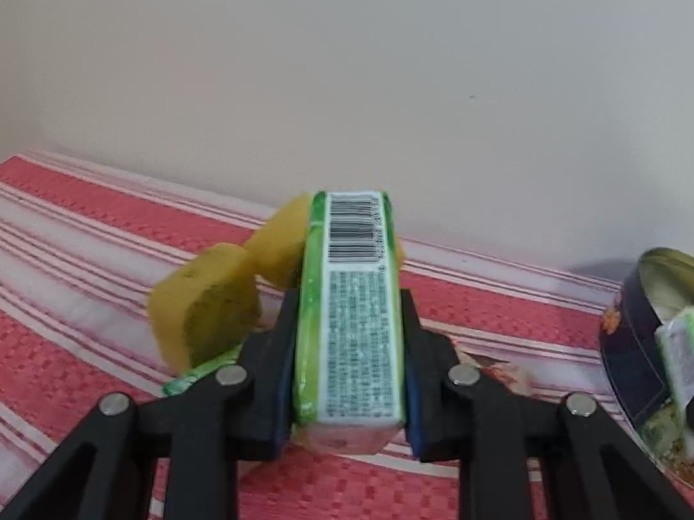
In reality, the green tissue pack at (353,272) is 1.1 in wide.
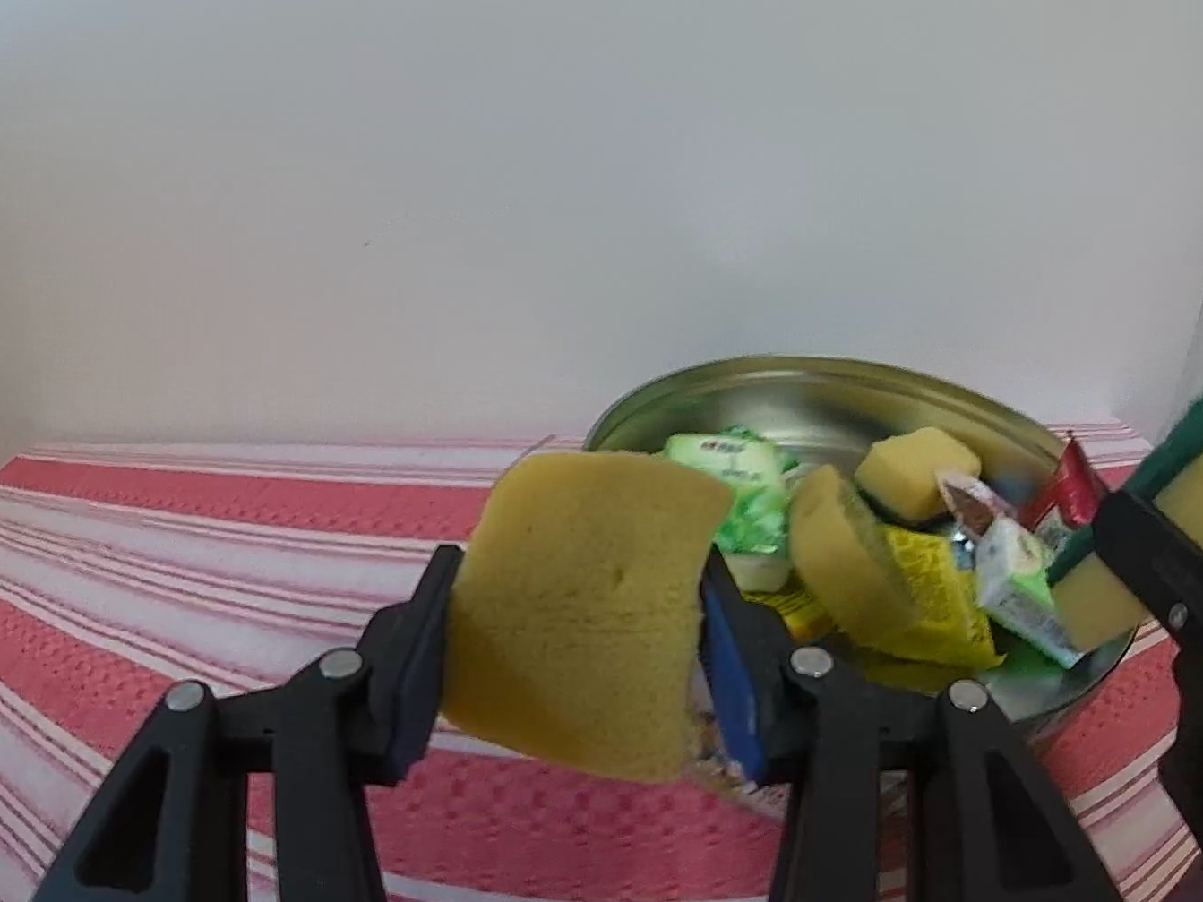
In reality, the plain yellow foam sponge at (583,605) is 1.9 in wide.
